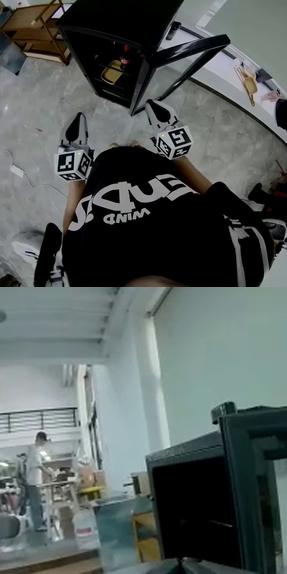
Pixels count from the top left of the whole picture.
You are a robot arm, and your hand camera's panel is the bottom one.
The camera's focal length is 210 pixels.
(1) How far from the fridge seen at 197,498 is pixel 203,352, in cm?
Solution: Looks like 126.1 centimetres.
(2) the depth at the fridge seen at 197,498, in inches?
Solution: About 19.9 inches.
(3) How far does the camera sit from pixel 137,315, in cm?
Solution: Looks like 222.3 centimetres.
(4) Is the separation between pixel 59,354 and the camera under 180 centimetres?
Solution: no
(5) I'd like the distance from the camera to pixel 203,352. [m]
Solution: The camera is 1.472 metres from pixel 203,352.
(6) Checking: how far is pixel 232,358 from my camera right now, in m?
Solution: Looks like 1.207 metres.
